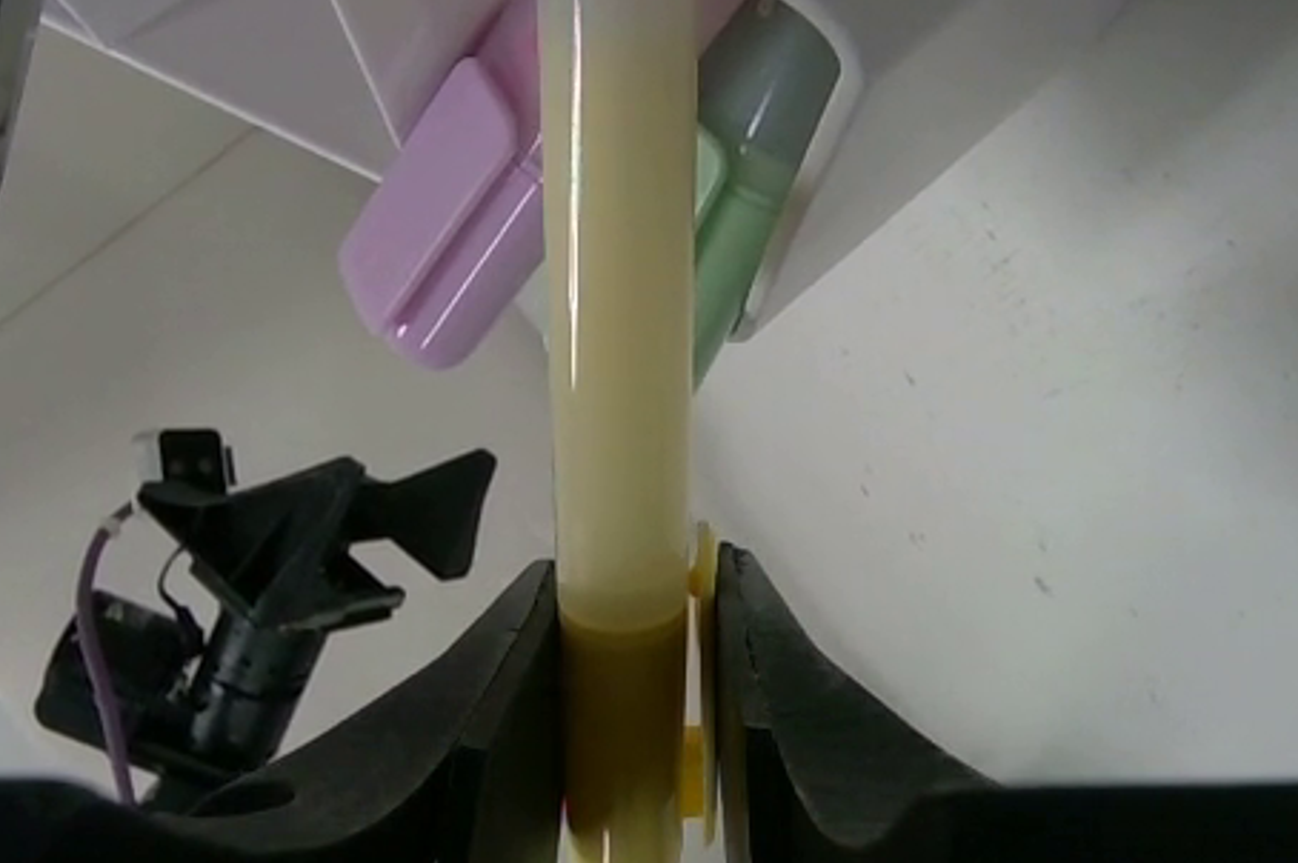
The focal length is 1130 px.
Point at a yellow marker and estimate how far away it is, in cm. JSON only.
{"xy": [618, 87], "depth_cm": 9.9}
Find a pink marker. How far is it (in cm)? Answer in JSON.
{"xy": [441, 250], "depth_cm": 14.4}
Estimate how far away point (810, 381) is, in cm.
41.0
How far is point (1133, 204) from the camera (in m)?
0.188
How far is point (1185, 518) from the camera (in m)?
0.247
